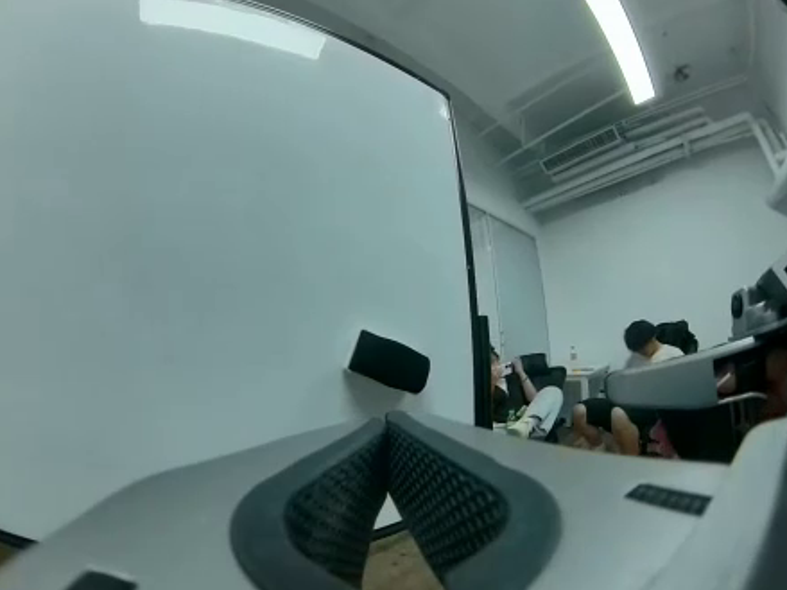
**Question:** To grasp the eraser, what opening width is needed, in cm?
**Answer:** Somewhere near 5.7 cm.

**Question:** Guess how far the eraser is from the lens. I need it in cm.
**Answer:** It's roughly 31.6 cm from the lens.

